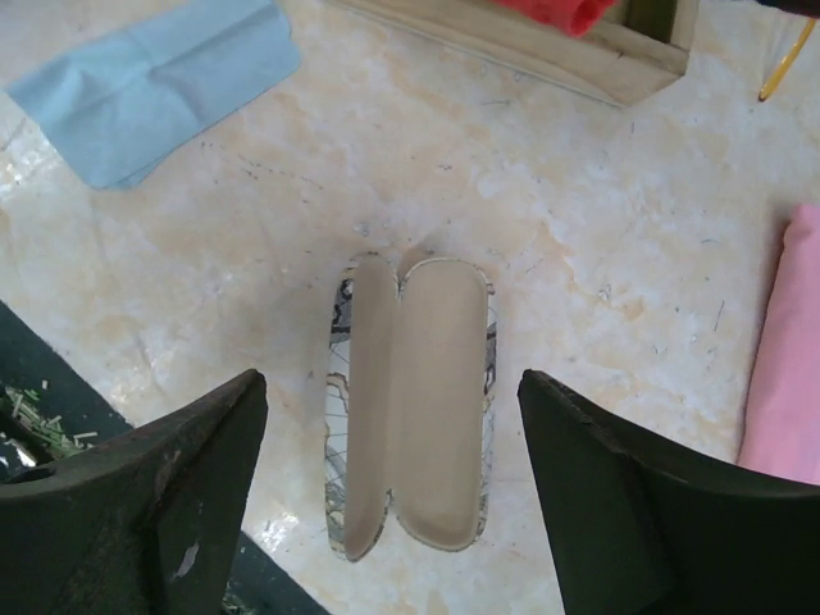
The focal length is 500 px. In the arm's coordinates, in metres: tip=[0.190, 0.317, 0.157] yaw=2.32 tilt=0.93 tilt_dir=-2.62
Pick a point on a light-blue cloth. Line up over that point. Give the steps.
Light-blue cloth: pixel (135, 92)
Going straight down, the gripper lands at: (340, 358)
Gap right in the image: about -0.101 m
Gap up in the image: about 0.136 m
Image right, in the arm's axes = (cos(yaw), sin(yaw)) = (cos(2.32), sin(2.32)) = (-0.681, 0.732)
Image up, in the arm's axes = (-sin(yaw), cos(yaw)) = (-0.732, -0.681)
Move = gap right * image right + gap up * image up = -0.101 * (-0.681, 0.732) + 0.136 * (-0.732, -0.681) = (-0.031, -0.167) m
Target = tip + move = (0.190, 0.317) + (-0.031, -0.167) = (0.159, 0.150) m
Distance to move = sqrt((-0.031)^2 + (-0.167)^2) = 0.170 m
Lined up before the move (within 0.02 m)? 0.170 >= 0.02, so no
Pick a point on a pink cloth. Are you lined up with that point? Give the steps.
Pink cloth: pixel (782, 441)
Going straight down, the gripper lands at: (340, 358)
Gap right in the image: about 0.321 m
Gap up in the image: about -0.065 m
Image right, in the arm's axes = (cos(yaw), sin(yaw)) = (cos(2.32), sin(2.32)) = (-0.681, 0.732)
Image up, in the arm's axes = (-sin(yaw), cos(yaw)) = (-0.732, -0.681)
Move = gap right * image right + gap up * image up = 0.321 * (-0.681, 0.732) + (-0.065) * (-0.732, -0.681) = (-0.171, 0.279) m
Target = tip + move = (0.190, 0.317) + (-0.171, 0.279) = (0.019, 0.596) m
Distance to move = sqrt((-0.171)^2 + 0.279^2) = 0.327 m
Lined up (within 0.02 m)? 0.327 >= 0.02, so no
